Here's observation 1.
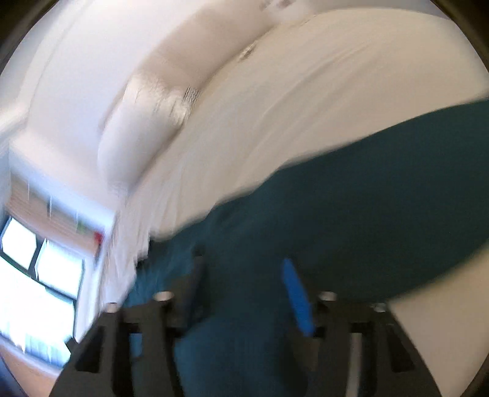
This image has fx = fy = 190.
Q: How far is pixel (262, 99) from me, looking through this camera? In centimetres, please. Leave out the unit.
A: 31.7
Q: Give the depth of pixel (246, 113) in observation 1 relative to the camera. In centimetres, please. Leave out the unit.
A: 33.8
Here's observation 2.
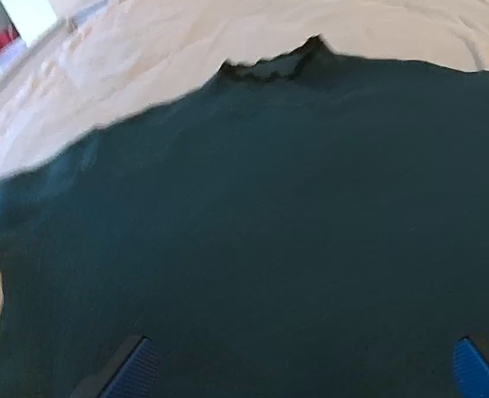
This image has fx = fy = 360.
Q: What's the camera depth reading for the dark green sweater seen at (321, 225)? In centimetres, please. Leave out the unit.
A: 21.3
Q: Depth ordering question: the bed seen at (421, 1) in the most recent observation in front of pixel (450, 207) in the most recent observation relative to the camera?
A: no
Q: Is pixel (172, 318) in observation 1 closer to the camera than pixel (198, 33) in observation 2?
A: yes
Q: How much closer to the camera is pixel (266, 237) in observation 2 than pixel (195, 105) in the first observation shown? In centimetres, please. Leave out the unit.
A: 83.5
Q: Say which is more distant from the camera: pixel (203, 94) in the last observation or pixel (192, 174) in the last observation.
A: pixel (203, 94) in the last observation
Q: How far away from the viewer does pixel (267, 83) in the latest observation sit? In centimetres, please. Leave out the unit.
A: 33.2
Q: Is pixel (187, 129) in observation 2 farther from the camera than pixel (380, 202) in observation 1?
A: yes
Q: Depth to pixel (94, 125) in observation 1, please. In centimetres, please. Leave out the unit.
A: 135.3
